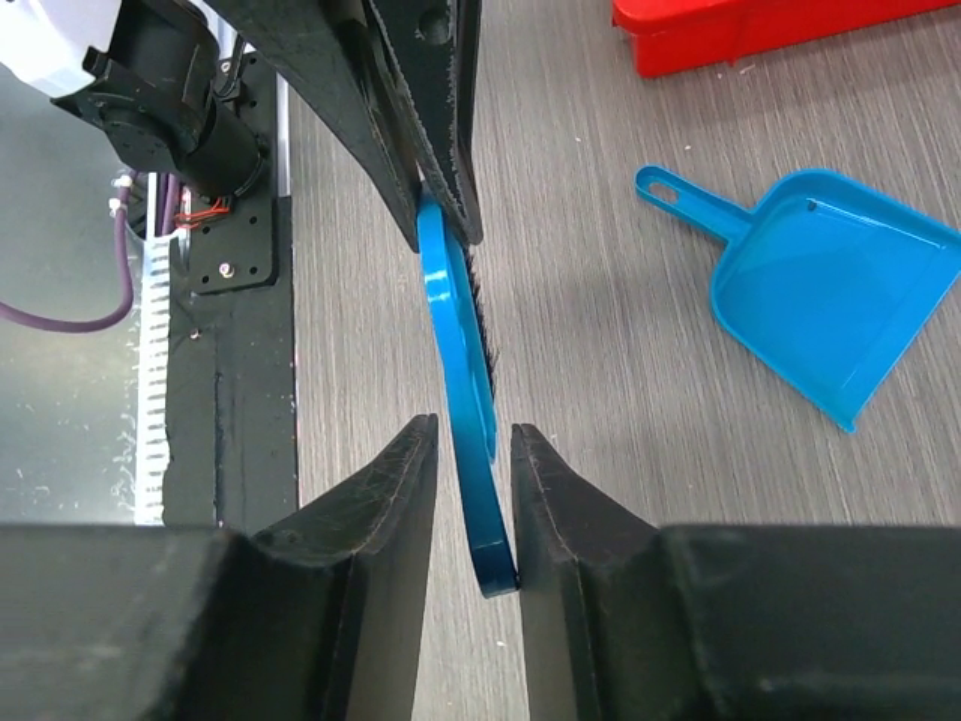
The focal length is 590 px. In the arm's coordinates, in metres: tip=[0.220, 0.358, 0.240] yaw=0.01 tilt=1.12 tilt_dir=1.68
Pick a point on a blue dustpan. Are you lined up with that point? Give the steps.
Blue dustpan: at (832, 274)
Where the gripper would land if lowered vertically: (471, 430)
Gap right in the image ≈ 0.173 m
Gap up in the image ≈ 0.115 m
Image right, in the arm's axes = (cos(yaw), sin(yaw)) = (cos(0.01), sin(0.01)) = (1.000, 0.010)
Image up, in the arm's axes = (-sin(yaw), cos(yaw)) = (-0.010, 1.000)
Move = gap right * image right + gap up * image up = 0.173 * (1.000, 0.010) + 0.115 * (-0.010, 1.000) = (0.172, 0.117) m
New position = tip + move = (0.220, 0.358) + (0.172, 0.117) = (0.392, 0.475) m
Length of the move = sqrt(0.172^2 + 0.117^2) = 0.208 m
Lined up (within 0.02 m)? 0.208 >= 0.02, so no
